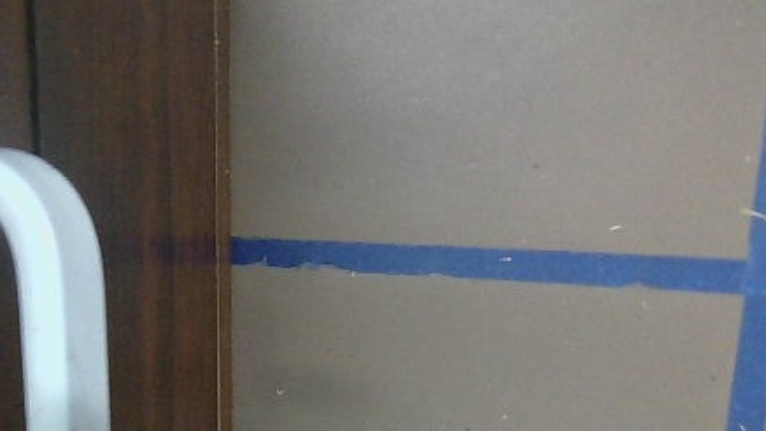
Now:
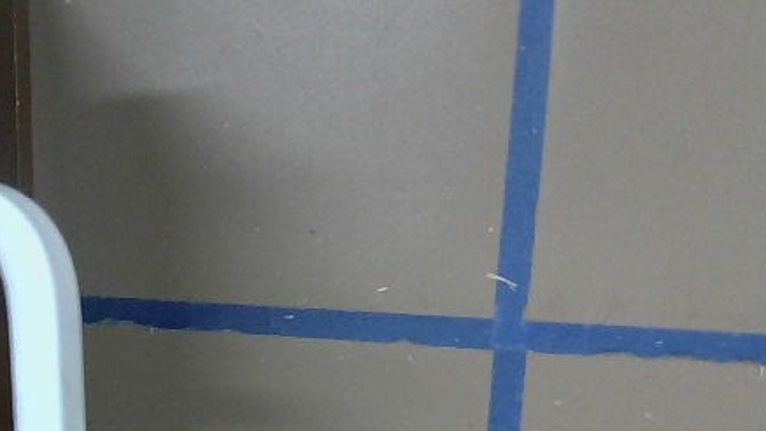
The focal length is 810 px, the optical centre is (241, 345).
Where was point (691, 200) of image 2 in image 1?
out of view
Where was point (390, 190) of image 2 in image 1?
[628, 118]
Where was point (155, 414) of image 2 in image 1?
[354, 362]
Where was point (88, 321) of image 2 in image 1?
[283, 267]
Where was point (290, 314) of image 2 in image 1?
[506, 256]
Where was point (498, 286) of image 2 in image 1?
[754, 222]
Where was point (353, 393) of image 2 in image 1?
[575, 341]
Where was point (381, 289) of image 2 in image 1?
[613, 228]
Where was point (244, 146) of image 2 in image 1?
[461, 75]
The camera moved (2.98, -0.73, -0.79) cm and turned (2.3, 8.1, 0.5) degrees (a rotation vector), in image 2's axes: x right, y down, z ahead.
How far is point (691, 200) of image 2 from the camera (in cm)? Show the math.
In image 1: out of view, so can't triangulate
Depth by eye ~ 23.8 cm
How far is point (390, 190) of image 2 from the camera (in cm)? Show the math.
In image 1: (628, 118)
Lens distortion: small
Corrected for the turn = (628, 118) rotated by (-2.3, -8.1, -0.5) degrees = (491, 161)
Parallax in x = 491 - 390 = 101 px
Pixels from centre = 491 - 241 = 250 px
Depth = (focal length * move right - pixels from centre * move ahead) / parallax = (810 * 2.98 - 250 * (-0.79)) / 101 = (2413.8 - (-197.5)) / 101 = 2611.3 / 101 = 25.9 cm
